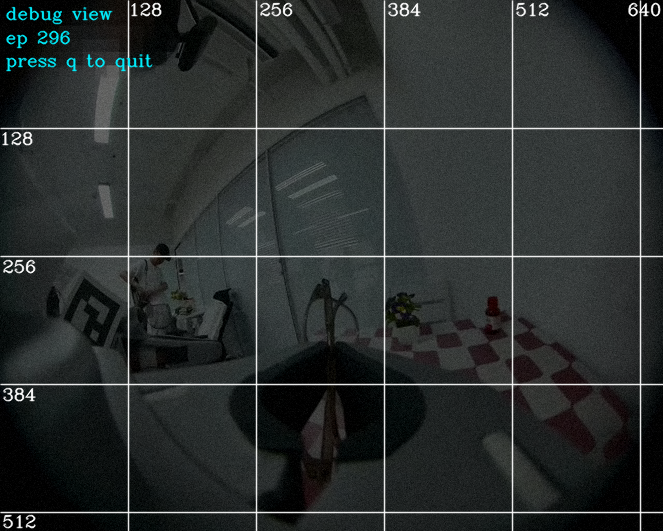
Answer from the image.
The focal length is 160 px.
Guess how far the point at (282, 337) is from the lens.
Roughly 1.42 m.

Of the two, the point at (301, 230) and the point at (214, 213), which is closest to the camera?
The point at (301, 230).

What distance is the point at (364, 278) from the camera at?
Roughly 1.03 m.

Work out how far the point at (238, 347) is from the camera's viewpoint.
Roughly 1.82 m.

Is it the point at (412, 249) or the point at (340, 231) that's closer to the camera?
The point at (412, 249).

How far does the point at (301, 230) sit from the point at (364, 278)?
Roughly 0.62 m.

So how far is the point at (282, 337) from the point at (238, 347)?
Roughly 0.98 m.

